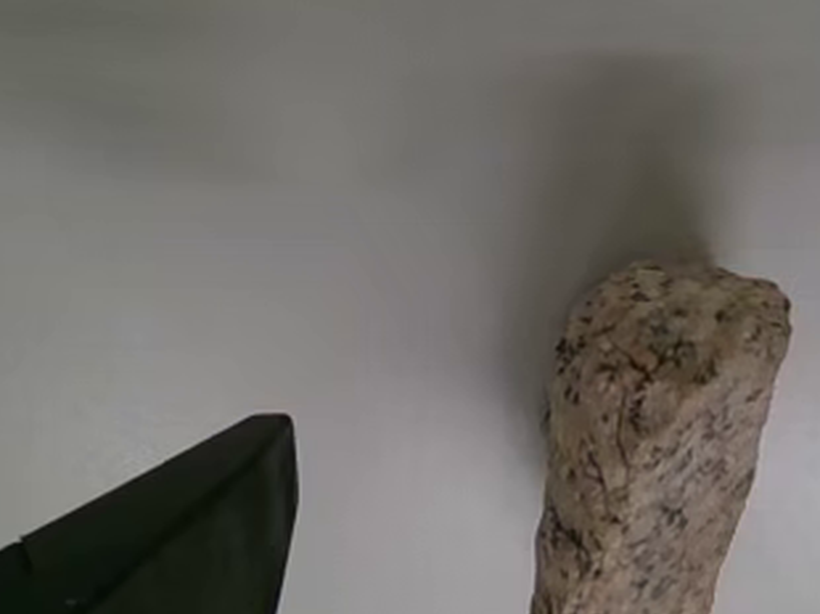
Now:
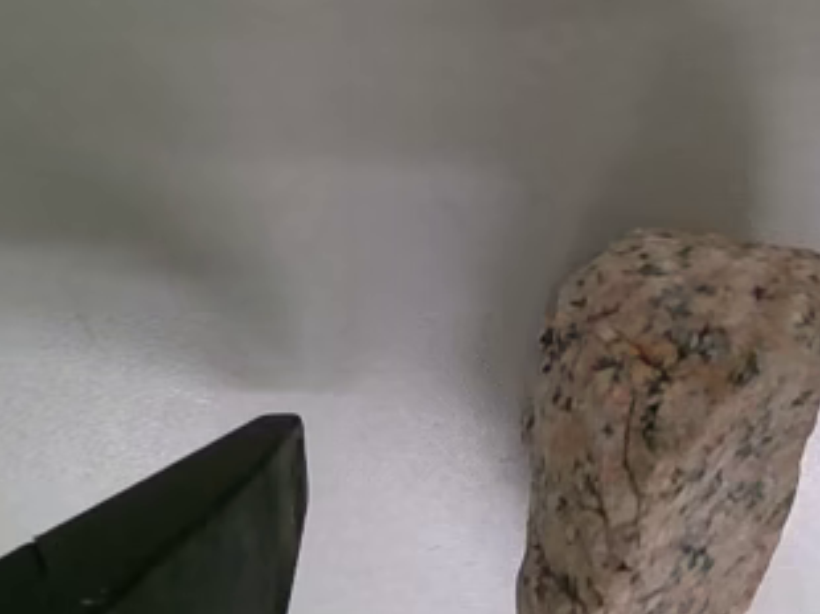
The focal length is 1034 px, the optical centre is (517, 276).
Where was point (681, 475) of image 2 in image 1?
[658, 451]
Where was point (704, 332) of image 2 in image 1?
[678, 344]
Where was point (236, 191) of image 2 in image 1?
[316, 228]
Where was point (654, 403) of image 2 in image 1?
[639, 398]
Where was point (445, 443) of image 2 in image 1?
[478, 430]
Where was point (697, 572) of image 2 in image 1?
[674, 528]
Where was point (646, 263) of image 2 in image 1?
[637, 291]
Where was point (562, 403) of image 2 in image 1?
[571, 398]
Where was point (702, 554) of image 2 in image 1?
[678, 514]
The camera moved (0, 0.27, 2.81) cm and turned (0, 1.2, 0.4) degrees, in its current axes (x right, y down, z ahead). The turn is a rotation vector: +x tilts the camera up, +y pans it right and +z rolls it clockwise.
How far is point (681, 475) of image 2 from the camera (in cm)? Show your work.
In image 1: (658, 451)
Lens distortion: small
Corrected for the turn = (658, 451) rotated by (0, -1.2, -0.4) degrees = (637, 450)
Shift in x = 637 - 681 = -44 px
Pixels from centre = 637 - 517 = 120 px
Depth = (focal length * move right - pixels from centre * move ahead) / shift = (1034 * 0 - 120 * 2.81) / (-44) = (0 - 337.2) / (-44) = -337.2 / (-44) = 7.7 cm
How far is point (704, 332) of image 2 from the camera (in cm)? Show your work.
In image 1: (678, 344)
Lens distortion: small
Corrected for the turn = (678, 344) rotated by (0, -1.2, -0.4) degrees = (656, 343)
Shift in x = 656 - 704 = -48 px
Pixels from centre = 656 - 517 = 139 px
Depth = (focal length * move right - pixels from centre * move ahead) / shift = (1034 * 0 - 139 * 2.81) / (-48) = (0 - 390.59) / (-48) = -390.59 / (-48) = 8.1 cm
